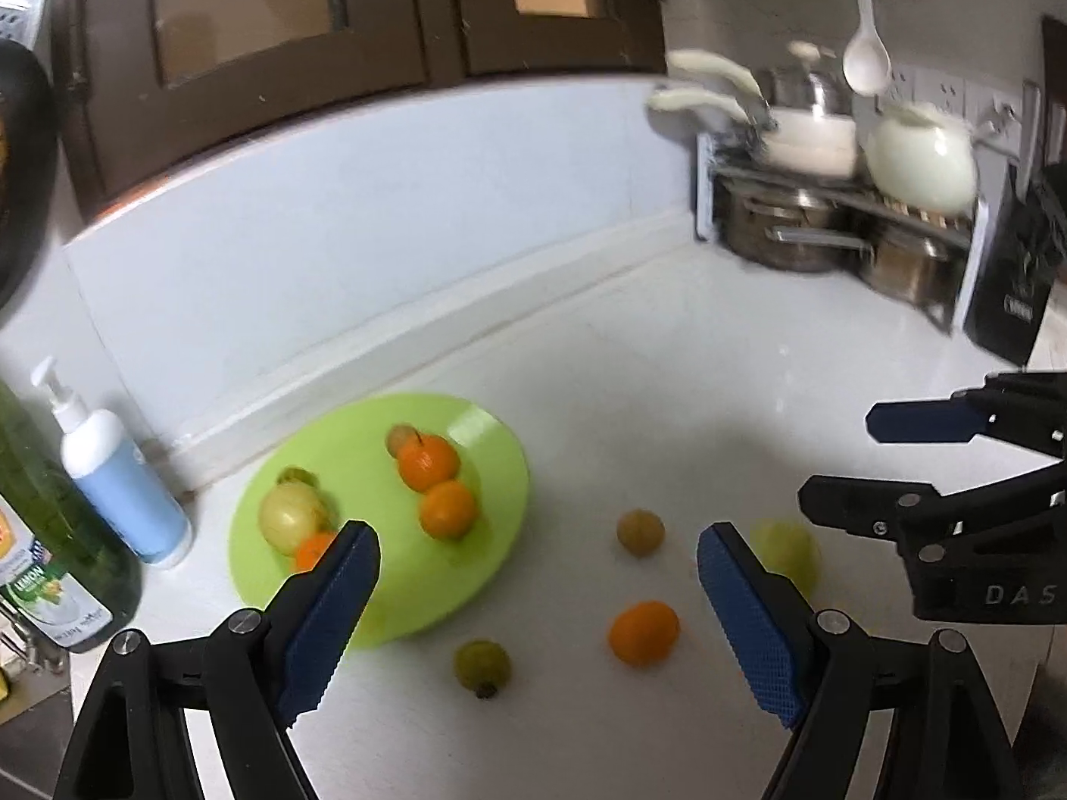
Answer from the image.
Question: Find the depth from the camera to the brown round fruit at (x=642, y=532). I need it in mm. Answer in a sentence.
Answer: The camera sees the brown round fruit at (x=642, y=532) at a depth of 248 mm.

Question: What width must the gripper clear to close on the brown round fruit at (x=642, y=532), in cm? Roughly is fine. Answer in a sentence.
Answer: The width across the brown round fruit at (x=642, y=532) works out to 3 cm.

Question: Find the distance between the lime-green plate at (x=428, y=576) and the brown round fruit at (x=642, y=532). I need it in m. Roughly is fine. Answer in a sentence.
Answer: Taking depth into account, the lime-green plate at (x=428, y=576) and the brown round fruit at (x=642, y=532) are 0.13 m apart.

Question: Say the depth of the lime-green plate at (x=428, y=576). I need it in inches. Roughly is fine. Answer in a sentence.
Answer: Seen from the camera, the lime-green plate at (x=428, y=576) lies at a depth of 10 in.

